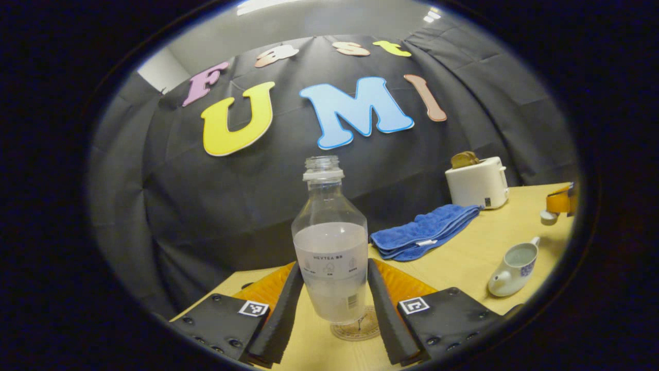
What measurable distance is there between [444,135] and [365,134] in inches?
14.72

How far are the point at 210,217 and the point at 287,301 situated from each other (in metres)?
0.576

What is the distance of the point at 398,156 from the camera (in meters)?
0.520

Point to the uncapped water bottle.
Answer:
[332,247]

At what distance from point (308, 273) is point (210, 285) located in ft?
2.386

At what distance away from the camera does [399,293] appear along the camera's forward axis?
7.4cm

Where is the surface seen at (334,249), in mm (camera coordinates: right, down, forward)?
(3, 47, 103)

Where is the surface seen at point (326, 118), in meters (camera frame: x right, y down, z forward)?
(-0.012, -0.268, 0.512)

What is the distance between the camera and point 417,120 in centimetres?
53.8

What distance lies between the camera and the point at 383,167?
51.8 cm

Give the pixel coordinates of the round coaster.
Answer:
[360, 330]

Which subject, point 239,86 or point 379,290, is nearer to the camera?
point 379,290

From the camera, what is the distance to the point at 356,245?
0.354 feet

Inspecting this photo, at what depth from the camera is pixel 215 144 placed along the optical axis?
1.611ft

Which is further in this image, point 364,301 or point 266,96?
point 266,96

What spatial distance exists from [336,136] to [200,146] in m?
0.547

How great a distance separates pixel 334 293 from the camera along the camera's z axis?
10.7 centimetres

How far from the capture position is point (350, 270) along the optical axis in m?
0.107
